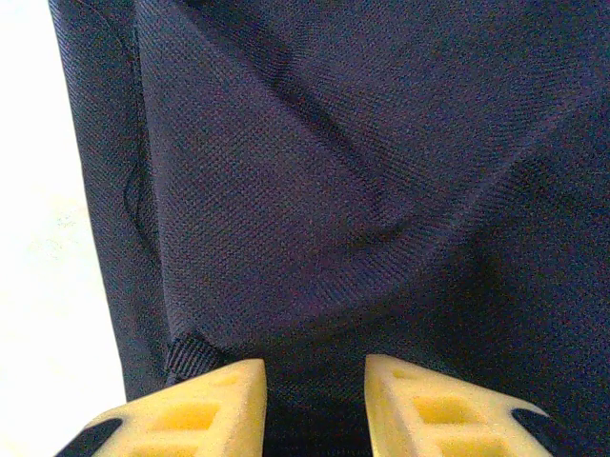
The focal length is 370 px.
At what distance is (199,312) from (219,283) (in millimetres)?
10

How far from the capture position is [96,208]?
139 millimetres

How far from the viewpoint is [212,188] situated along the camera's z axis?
99 millimetres

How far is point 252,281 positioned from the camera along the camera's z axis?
0.098 m

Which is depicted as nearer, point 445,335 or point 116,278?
point 445,335

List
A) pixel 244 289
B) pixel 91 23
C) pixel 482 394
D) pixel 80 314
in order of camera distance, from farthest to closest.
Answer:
pixel 80 314
pixel 91 23
pixel 244 289
pixel 482 394

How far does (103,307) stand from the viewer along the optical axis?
0.196 metres

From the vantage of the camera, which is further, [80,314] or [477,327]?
[80,314]

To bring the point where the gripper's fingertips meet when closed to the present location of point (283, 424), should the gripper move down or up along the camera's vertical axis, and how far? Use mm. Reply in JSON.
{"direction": "down", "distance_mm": 20}

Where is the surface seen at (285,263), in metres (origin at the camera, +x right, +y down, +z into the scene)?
(-0.006, 0.009, 0.097)

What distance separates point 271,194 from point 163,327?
8.0 centimetres

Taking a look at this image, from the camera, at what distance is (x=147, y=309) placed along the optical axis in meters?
0.142

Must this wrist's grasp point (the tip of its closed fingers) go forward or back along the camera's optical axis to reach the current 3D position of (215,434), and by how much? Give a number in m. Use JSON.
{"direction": "back", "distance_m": 0.034}

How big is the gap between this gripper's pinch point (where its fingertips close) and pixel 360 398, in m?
0.021

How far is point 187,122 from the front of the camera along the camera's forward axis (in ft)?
0.333

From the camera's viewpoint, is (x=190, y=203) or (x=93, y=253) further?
(x=93, y=253)

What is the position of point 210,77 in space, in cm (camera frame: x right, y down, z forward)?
(-2.7, -4.2, 10.1)

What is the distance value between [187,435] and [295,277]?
0.046m

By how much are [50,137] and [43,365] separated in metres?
0.124

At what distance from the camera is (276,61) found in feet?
0.369

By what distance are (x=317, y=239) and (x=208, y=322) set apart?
37mm

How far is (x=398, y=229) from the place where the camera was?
9.6 cm

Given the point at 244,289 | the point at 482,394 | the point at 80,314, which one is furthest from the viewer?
the point at 80,314

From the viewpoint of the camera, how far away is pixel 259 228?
9.7 centimetres

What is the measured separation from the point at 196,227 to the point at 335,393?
0.060 m

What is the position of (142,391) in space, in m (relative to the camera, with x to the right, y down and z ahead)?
(-0.066, 0.065, 0.147)

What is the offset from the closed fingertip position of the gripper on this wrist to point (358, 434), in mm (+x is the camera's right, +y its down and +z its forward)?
(13, 23, 14)
